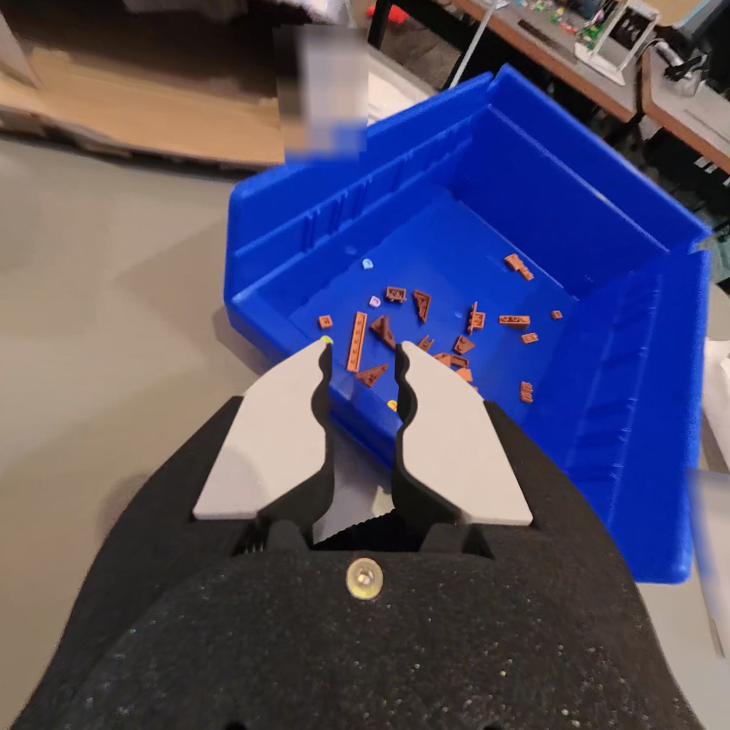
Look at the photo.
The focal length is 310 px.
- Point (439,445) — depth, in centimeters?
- Roughly 7.9 cm.
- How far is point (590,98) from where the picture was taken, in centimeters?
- It's about 108.6 cm away.
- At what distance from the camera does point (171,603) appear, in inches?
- Roughly 1.8 in.
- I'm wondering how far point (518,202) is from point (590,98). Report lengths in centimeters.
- Approximately 128.9 cm.
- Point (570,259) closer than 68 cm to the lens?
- Yep
